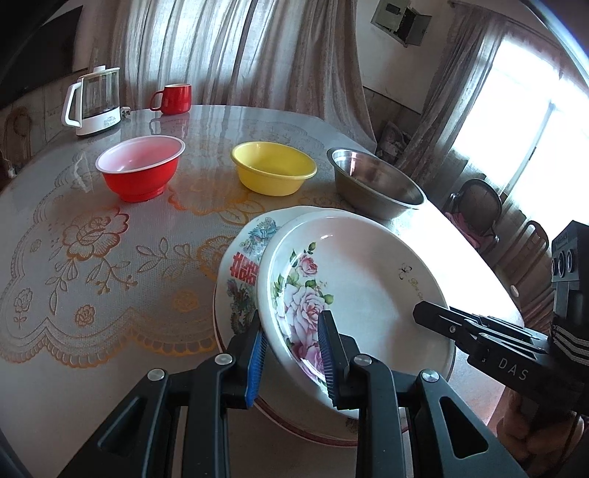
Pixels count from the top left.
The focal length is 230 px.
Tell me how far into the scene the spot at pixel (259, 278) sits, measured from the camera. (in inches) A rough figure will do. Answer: 5 in
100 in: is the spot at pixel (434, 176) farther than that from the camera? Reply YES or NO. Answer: NO
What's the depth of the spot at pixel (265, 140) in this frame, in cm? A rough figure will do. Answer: 44 cm
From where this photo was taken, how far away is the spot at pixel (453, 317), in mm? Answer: 126 mm
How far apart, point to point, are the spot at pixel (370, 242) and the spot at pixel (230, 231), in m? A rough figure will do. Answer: 0.14 m
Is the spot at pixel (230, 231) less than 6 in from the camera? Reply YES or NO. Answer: NO
